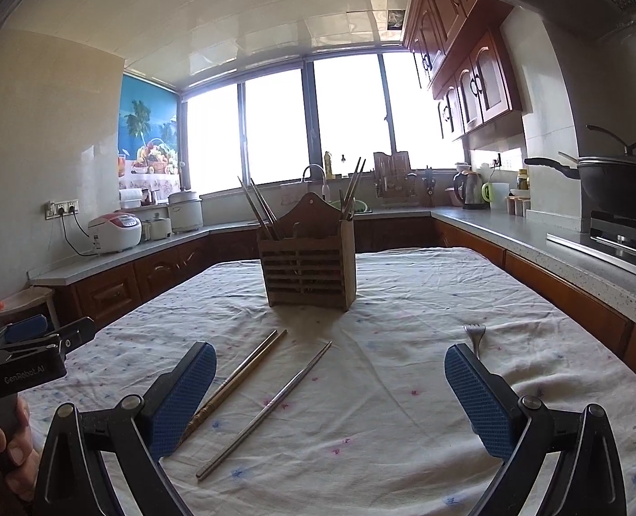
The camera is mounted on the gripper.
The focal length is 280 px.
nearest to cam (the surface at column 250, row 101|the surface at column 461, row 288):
The surface at column 461, row 288.
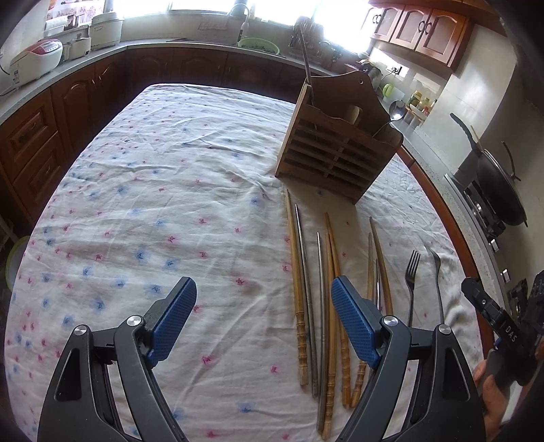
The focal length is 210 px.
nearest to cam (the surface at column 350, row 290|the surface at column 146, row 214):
The surface at column 350, row 290.
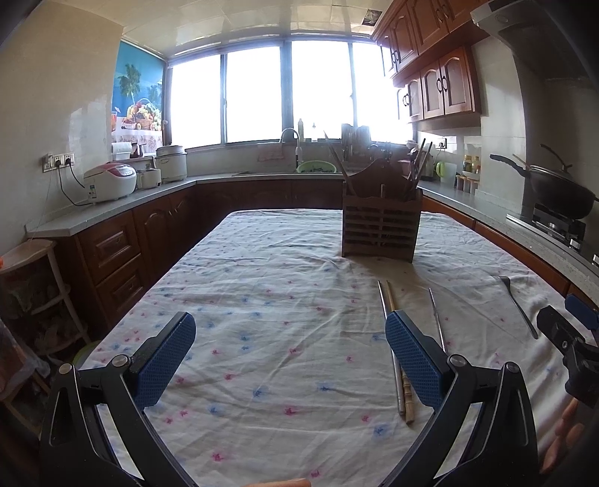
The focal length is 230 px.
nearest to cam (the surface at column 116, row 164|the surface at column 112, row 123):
The surface at column 116, row 164.
